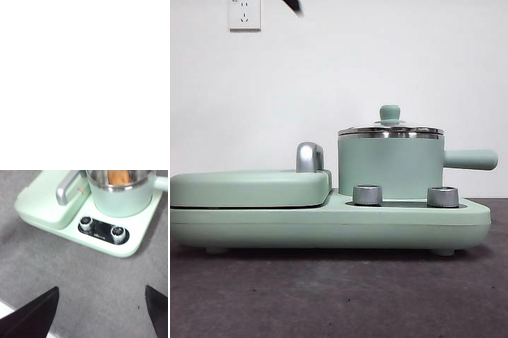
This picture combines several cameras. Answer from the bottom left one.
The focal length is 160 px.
Measured against the claw, the steamer at x=121, y=199 lies right.
The approach depth from the fingertips to the steamer at x=121, y=199 is about 0.257 m.
The vertical component of the steamer at x=121, y=199's offset from the gripper axis, in the wrist image, is 0.057 m up.
